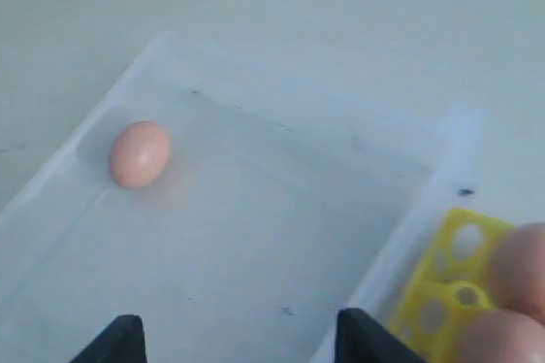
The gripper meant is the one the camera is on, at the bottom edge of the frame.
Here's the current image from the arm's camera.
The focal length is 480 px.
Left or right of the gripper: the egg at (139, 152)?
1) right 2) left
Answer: 2)
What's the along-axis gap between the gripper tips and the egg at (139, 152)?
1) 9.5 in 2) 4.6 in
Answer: 1)
